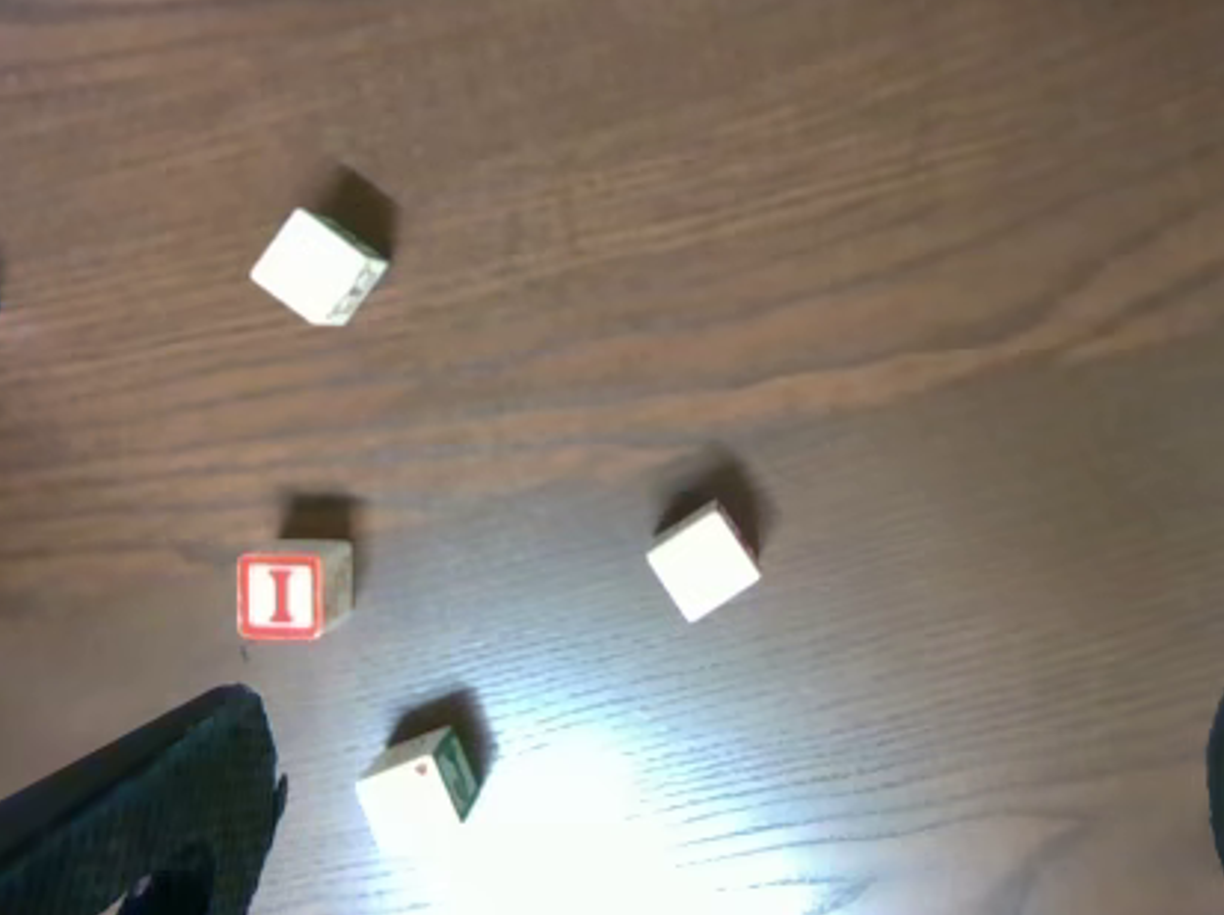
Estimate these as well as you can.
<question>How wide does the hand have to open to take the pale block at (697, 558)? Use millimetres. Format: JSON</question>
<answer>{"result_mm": 32}</answer>
